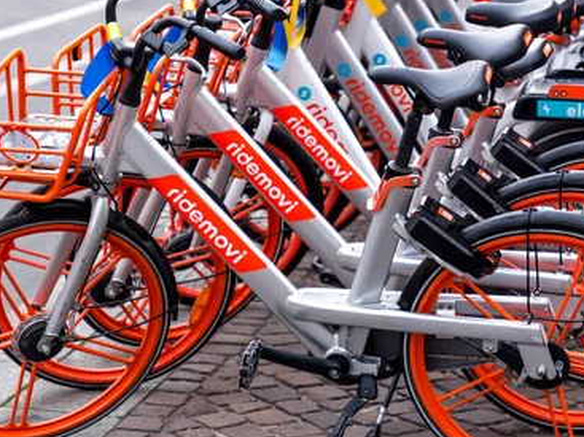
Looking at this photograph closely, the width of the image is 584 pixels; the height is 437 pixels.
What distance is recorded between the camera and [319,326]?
16.0ft

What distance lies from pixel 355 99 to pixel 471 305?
1.94 m

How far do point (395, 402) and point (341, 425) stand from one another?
1.92ft

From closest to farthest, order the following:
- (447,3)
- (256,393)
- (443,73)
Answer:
(443,73)
(256,393)
(447,3)

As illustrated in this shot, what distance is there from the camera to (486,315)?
4.73 metres

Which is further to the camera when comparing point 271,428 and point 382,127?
point 382,127

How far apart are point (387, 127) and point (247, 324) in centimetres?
104

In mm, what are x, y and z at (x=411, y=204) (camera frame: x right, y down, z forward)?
(375, -45, 4955)

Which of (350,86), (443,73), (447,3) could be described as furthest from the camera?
(447,3)

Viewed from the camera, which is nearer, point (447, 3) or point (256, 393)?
point (256, 393)

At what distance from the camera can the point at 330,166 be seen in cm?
569

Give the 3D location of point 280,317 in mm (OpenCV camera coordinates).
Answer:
(-35, 308, 4947)

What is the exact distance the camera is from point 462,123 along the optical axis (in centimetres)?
705

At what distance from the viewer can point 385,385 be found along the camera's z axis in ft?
18.0

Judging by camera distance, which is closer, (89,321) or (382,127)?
(89,321)

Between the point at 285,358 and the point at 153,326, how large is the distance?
1.44ft

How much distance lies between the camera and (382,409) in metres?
4.92

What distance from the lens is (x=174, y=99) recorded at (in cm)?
534

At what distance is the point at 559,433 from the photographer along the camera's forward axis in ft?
16.5

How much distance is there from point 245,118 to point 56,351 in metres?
1.20

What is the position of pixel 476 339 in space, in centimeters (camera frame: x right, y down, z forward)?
(55, 36, 469)

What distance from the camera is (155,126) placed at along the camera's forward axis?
5365mm

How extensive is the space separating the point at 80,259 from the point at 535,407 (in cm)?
151
